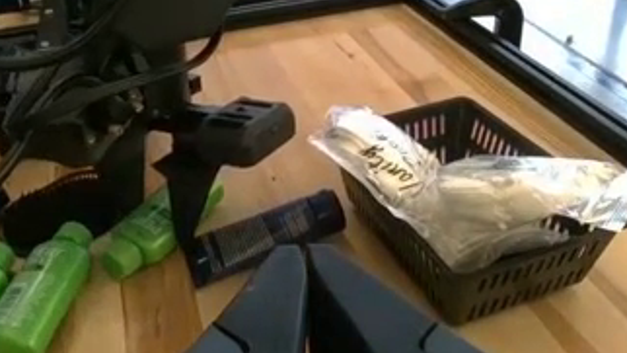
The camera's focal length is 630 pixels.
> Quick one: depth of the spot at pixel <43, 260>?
360 mm
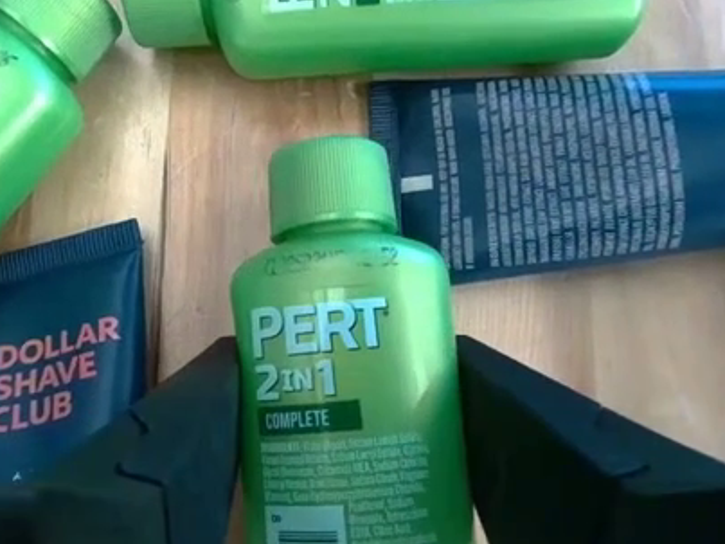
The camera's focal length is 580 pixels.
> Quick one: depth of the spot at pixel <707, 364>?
120 mm
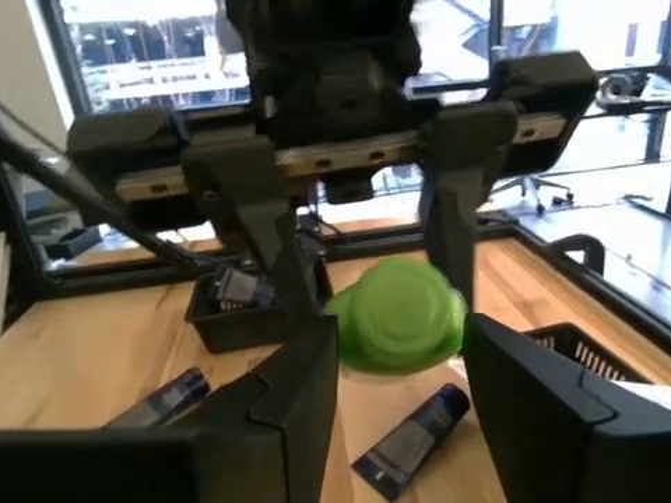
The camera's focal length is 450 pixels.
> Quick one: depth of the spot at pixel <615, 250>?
2468 mm
